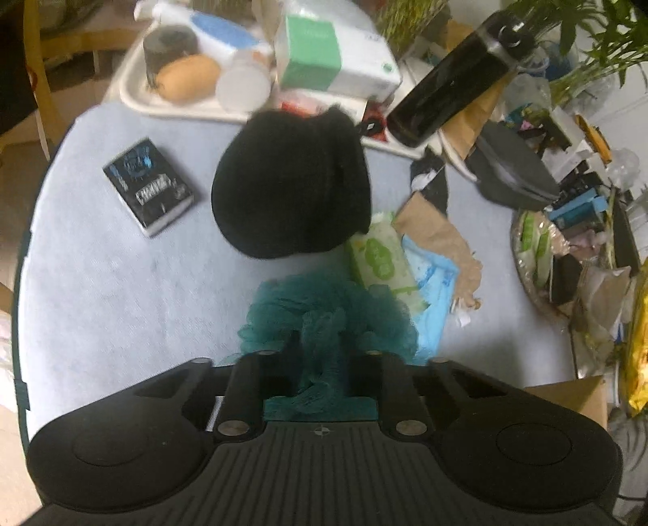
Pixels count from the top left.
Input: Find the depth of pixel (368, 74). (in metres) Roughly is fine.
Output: 0.27 metres
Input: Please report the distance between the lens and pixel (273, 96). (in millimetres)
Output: 300 millimetres
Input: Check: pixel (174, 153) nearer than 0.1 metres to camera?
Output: No
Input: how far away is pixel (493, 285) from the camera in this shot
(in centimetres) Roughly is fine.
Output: 38 centimetres
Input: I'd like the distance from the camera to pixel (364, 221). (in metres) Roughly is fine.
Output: 0.24 metres
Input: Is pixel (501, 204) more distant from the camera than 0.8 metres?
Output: No
